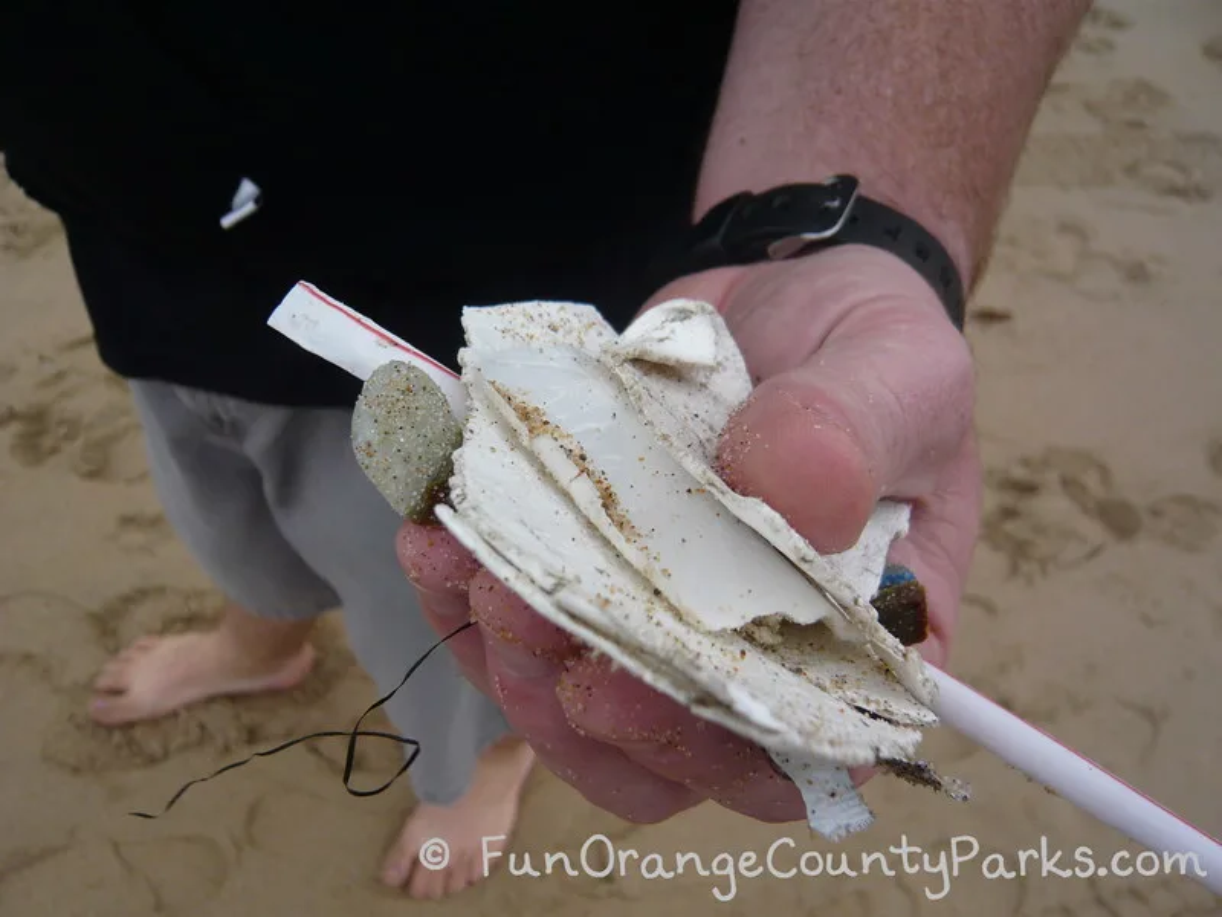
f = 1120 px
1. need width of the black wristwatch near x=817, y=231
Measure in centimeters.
Maybe 1.9 centimeters.
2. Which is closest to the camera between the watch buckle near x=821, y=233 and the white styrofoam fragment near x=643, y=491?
Going with the white styrofoam fragment.
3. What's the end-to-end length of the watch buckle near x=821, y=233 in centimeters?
2.8 centimeters, roughly.
